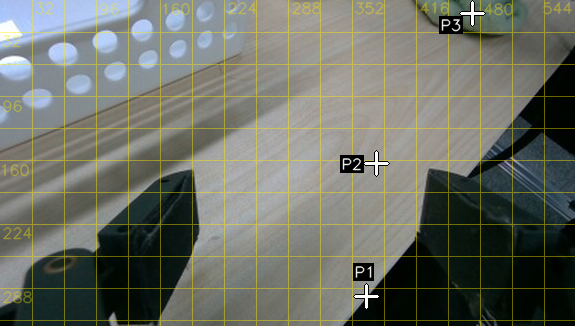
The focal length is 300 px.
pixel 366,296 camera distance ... 12 cm
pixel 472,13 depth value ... 23 cm
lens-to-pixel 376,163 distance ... 16 cm
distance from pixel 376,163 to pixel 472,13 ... 17 cm
